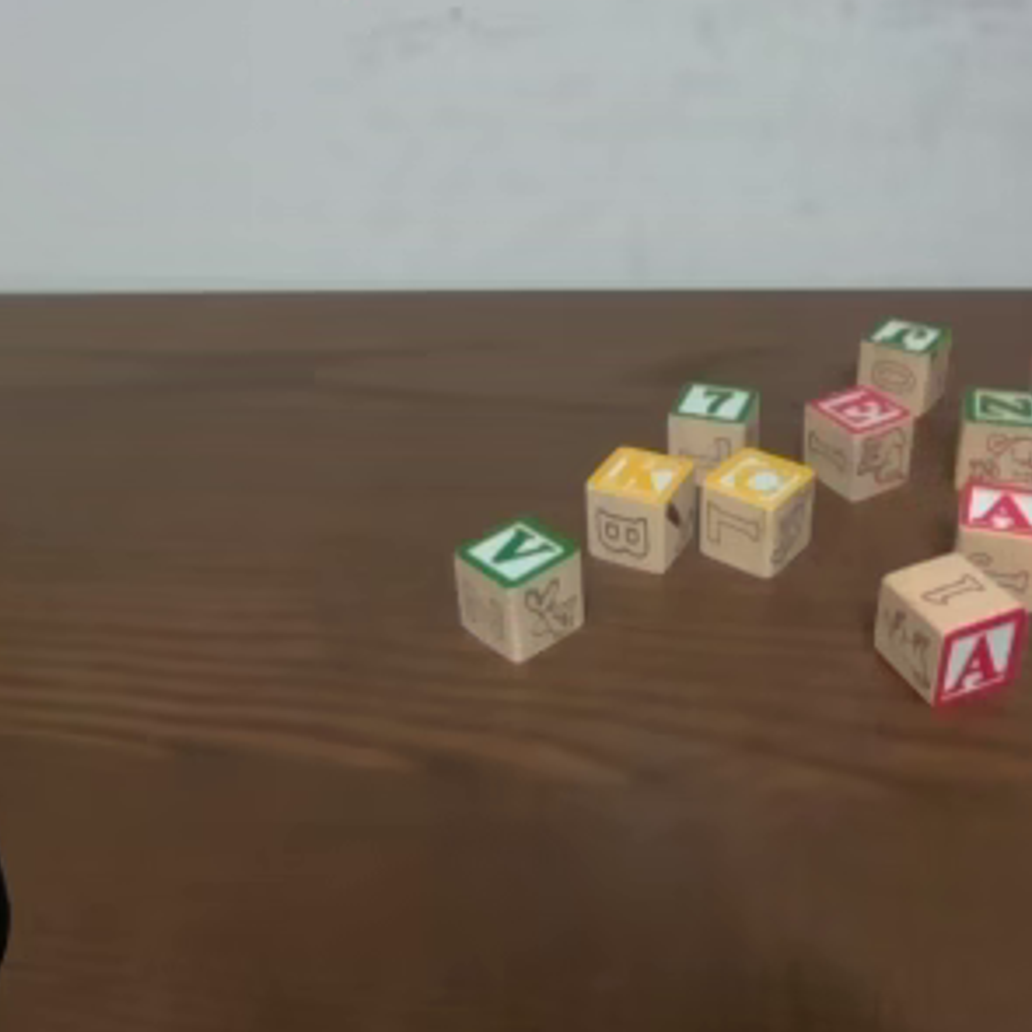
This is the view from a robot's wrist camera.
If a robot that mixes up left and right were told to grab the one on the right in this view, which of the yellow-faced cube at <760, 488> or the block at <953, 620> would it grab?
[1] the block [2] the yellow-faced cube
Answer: 2
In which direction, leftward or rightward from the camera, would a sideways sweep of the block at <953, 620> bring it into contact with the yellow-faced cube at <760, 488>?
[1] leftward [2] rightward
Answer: 1
